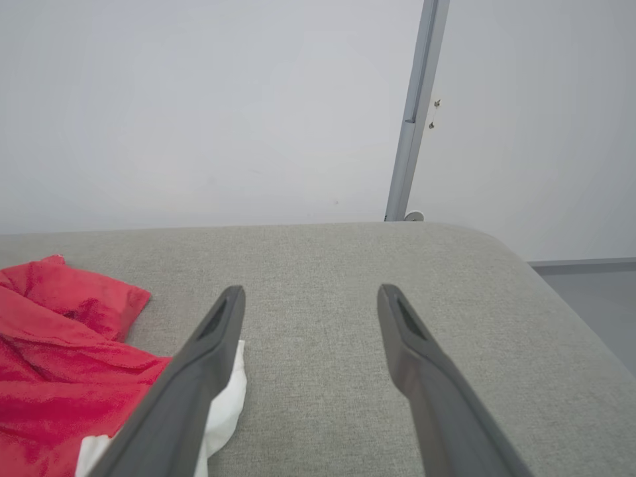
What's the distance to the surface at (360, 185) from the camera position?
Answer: Approx. 25.0 in.
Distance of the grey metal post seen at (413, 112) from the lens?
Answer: Approx. 24.5 in.
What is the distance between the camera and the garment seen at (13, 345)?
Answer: Approx. 8.4 in.
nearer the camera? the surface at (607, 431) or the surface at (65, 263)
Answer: The surface at (607, 431).
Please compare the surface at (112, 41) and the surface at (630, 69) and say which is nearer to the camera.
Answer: The surface at (112, 41).
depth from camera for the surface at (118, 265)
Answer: Approx. 13.7 in.
